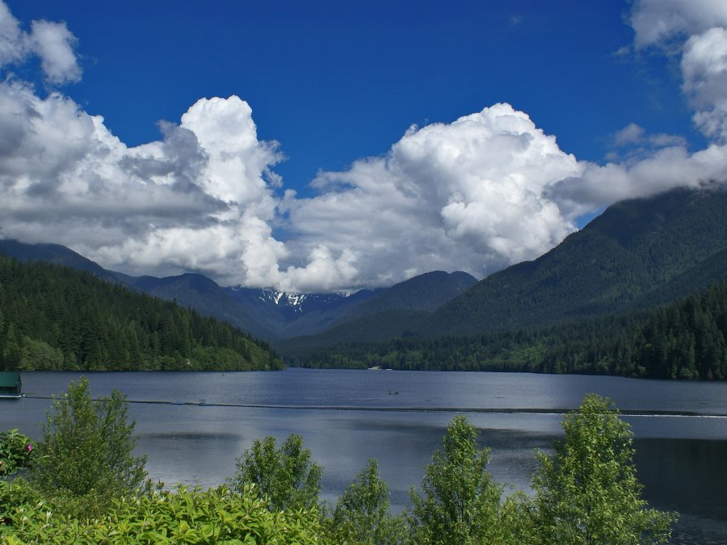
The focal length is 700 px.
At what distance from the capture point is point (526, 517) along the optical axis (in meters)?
27.6

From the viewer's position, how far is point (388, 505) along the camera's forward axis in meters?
31.4

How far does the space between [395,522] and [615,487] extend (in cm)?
1129

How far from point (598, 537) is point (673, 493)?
38.3 metres

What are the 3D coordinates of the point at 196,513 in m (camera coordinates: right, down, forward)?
(-1.86, 2.68, 7.64)

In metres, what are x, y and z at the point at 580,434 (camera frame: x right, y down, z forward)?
(7.57, 5.71, 25.03)

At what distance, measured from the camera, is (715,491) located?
193 ft

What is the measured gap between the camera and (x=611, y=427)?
82.4 feet

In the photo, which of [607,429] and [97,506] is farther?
[607,429]

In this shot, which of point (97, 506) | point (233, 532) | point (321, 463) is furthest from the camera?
point (321, 463)

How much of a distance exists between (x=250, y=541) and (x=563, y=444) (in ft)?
78.7

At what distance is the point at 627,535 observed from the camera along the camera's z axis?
23733 mm

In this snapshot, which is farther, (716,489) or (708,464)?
(708,464)

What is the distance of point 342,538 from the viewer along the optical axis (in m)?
16.8

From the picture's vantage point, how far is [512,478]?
192 ft

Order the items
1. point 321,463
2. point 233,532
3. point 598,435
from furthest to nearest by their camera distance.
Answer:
point 321,463 > point 598,435 > point 233,532

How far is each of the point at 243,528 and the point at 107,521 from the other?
6.96 feet

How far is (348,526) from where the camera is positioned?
27.9m

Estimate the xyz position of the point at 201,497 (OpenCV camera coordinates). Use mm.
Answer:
(-2018, 2807, 8561)

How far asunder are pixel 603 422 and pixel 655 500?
111ft

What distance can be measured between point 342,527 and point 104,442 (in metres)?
15.8

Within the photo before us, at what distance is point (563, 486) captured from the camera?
2511 centimetres

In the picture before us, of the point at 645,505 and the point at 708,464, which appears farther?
the point at 708,464
